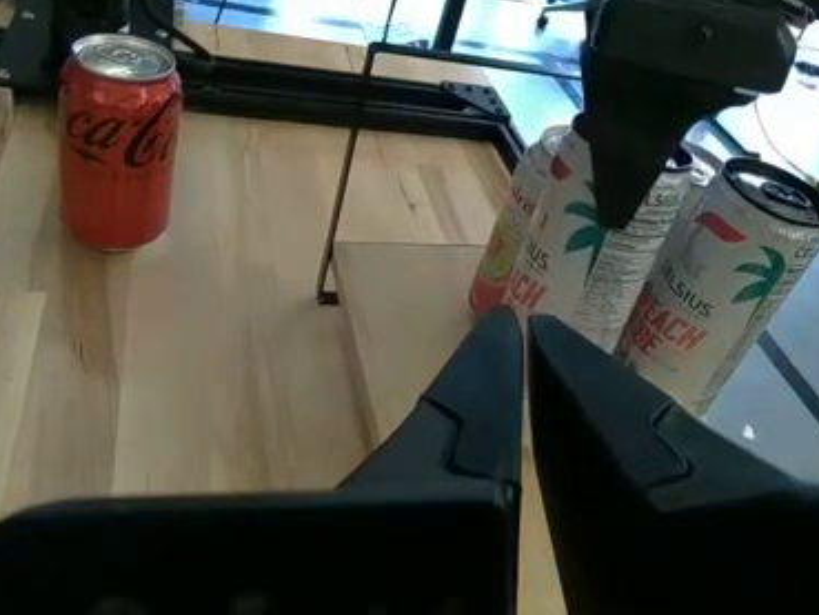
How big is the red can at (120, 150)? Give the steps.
Actual size ≈ 13.0 cm
Edges: (120, 34), (120, 249)
Apparent size = 249 - 34 = 215 px
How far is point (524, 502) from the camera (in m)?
0.344
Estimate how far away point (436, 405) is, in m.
0.073
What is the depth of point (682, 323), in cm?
34.4
